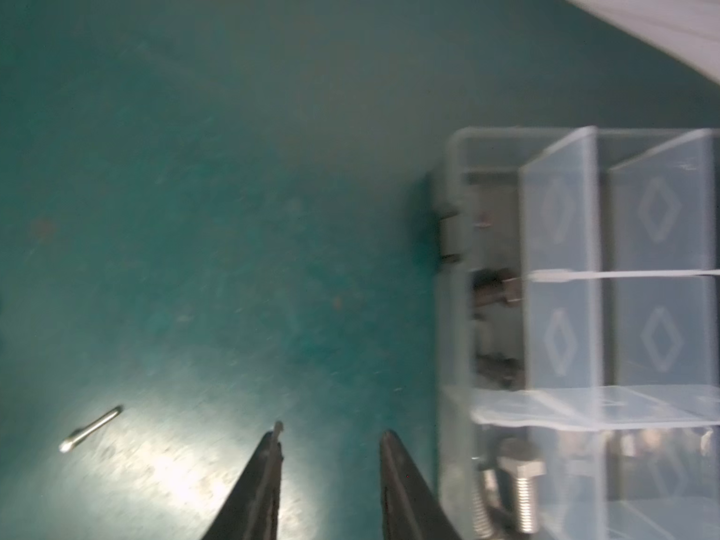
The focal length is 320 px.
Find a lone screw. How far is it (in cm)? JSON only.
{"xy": [90, 429], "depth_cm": 20.4}
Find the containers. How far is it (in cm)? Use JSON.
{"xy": [570, 290], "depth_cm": 17.2}
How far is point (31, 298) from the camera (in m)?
0.206
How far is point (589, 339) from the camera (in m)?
0.160
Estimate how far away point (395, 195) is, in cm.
22.1
